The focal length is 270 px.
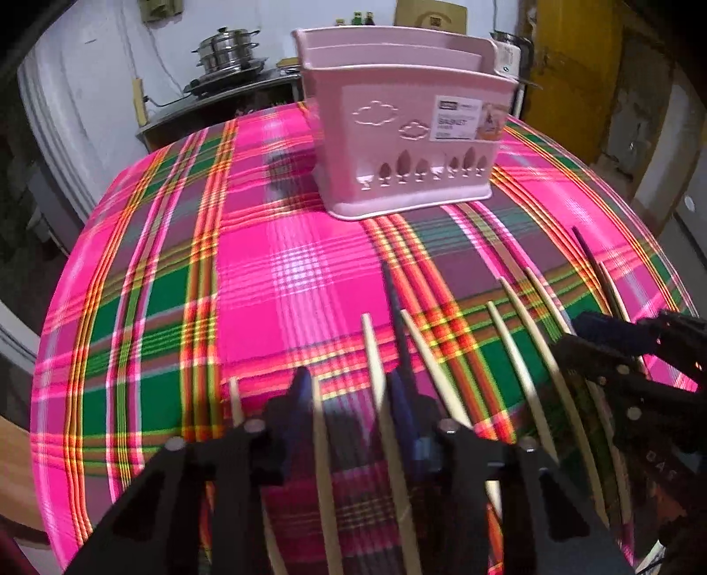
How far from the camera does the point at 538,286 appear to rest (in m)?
0.147

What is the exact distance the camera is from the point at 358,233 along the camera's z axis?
0.585ft

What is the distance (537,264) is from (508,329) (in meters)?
0.065

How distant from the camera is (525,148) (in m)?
0.267

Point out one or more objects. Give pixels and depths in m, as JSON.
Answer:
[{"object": "pink plastic basket", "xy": [398, 128], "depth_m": 0.139}]

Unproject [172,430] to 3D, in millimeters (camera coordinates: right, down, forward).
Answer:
(-95, 68, 112)

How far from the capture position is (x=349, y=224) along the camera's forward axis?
0.184 m

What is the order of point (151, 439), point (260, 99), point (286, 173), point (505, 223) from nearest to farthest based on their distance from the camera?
point (151, 439) → point (505, 223) → point (286, 173) → point (260, 99)

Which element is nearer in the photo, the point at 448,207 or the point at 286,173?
the point at 448,207

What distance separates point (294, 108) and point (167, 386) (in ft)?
1.487

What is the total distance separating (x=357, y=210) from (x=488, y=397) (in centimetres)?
14.5

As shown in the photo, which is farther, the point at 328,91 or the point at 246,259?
the point at 246,259

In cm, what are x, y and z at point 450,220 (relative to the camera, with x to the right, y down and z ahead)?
(7.3, -6.0, 18.1)

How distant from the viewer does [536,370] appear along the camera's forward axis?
0.389 ft

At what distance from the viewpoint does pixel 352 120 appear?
129 mm

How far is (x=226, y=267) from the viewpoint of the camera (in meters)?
0.170

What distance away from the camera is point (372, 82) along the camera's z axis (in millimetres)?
110

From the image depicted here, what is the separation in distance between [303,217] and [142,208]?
0.728 ft
